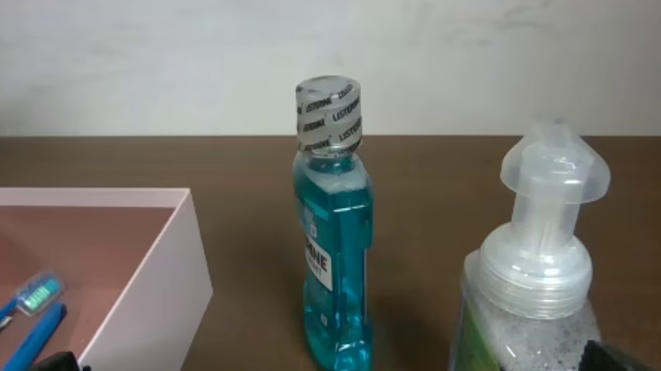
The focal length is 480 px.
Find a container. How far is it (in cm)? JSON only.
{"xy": [163, 293], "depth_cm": 28.0}
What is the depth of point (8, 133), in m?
0.706
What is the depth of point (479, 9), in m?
0.530
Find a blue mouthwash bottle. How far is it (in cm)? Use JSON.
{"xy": [331, 234], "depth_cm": 23.5}
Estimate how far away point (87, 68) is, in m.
0.633
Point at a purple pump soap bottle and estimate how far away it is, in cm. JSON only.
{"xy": [539, 337], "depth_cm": 17.7}
